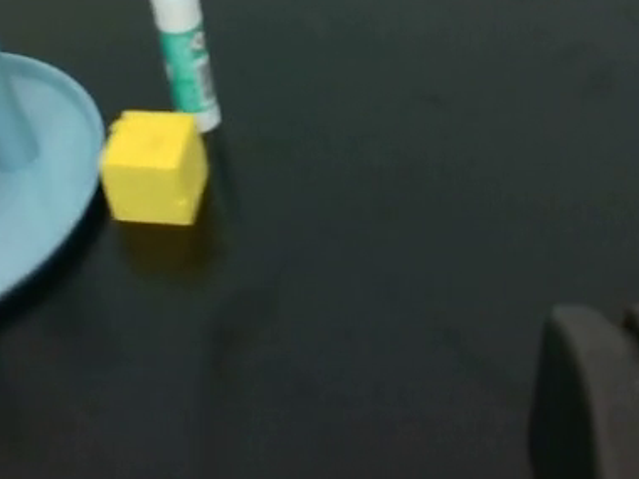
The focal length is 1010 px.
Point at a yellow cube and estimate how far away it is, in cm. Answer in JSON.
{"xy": [155, 153], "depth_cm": 35.6}
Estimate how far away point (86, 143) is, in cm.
39.9
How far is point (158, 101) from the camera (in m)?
0.422
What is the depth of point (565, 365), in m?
0.103
